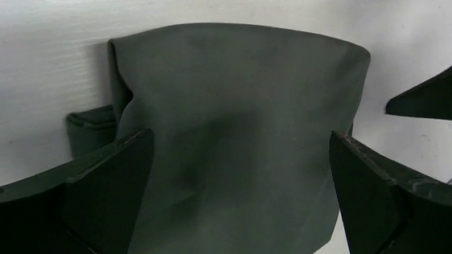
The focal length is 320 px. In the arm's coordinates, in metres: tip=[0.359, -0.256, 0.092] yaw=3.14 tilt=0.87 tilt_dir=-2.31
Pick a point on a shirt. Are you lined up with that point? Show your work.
Shirt: at (233, 147)
Going straight down, the gripper lands at: (181, 107)
Gap right in the picture: about 0.040 m
Gap up in the picture: about -0.040 m
Picture right, in the arm's axes = (cos(yaw), sin(yaw)) = (cos(3.14), sin(3.14)) = (-1.000, 0.002)
Picture up, in the arm's axes = (-sin(yaw), cos(yaw)) = (-0.002, -1.000)
Move = gap right * picture right + gap up * picture up = 0.040 * (-1.000, 0.002) + (-0.040) * (-0.002, -1.000) = (-0.040, 0.040) m
Goal = tip + move = (0.359, -0.256) + (-0.040, 0.040) = (0.319, -0.216) m
Distance to move = sqrt((-0.040)^2 + 0.040^2) = 0.057 m
Lined up (within 0.02 m)? 0.057 >= 0.02, so no
